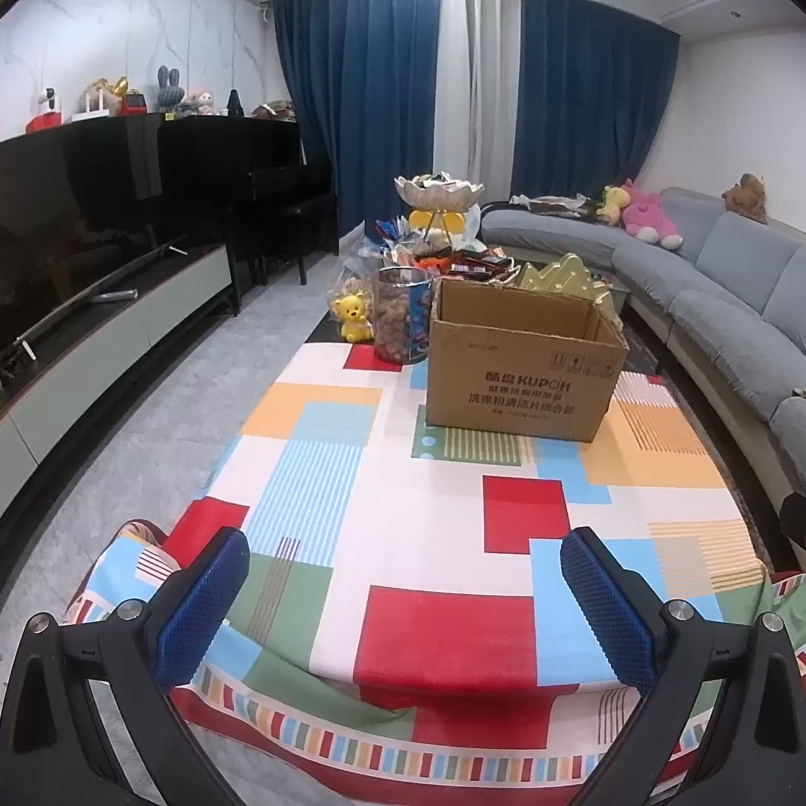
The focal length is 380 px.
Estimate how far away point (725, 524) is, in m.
0.353
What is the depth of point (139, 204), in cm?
120.4
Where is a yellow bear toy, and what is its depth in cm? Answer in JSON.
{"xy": [352, 312], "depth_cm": 65.2}
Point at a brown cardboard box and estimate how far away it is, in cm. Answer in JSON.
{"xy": [518, 362], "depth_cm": 41.9}
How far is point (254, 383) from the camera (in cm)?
131.1
